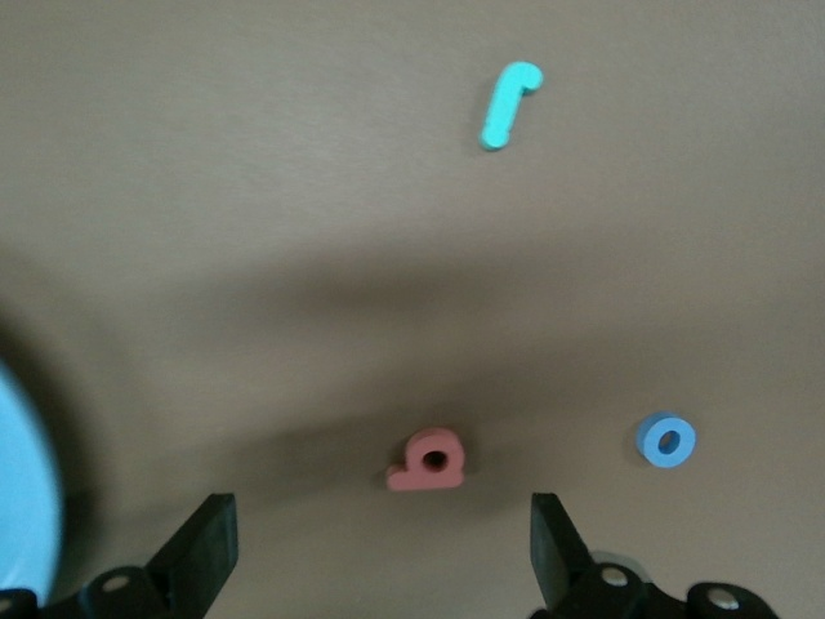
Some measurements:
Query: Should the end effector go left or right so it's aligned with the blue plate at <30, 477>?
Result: Pretty sure it's left.
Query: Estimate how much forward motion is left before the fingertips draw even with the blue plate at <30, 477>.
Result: Around 0.020 metres forward.
